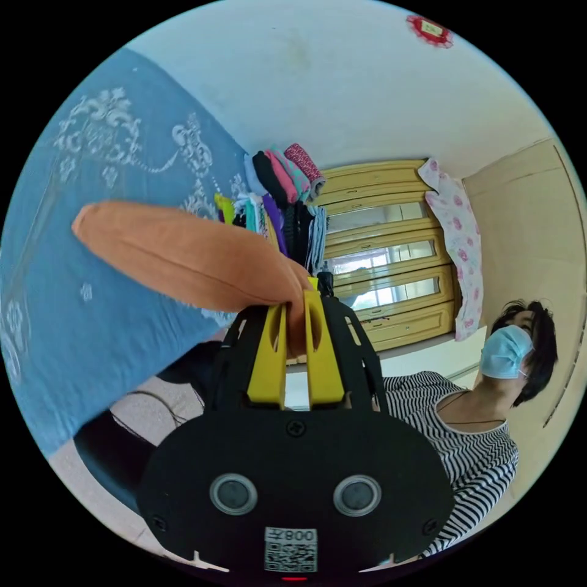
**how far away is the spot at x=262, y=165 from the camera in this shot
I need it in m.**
1.046

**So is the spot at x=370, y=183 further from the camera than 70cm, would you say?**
Yes

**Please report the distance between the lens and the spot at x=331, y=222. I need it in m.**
1.777

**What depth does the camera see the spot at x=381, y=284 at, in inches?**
71.1

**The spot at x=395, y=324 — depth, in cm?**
185.1

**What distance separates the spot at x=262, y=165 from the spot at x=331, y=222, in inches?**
39.1

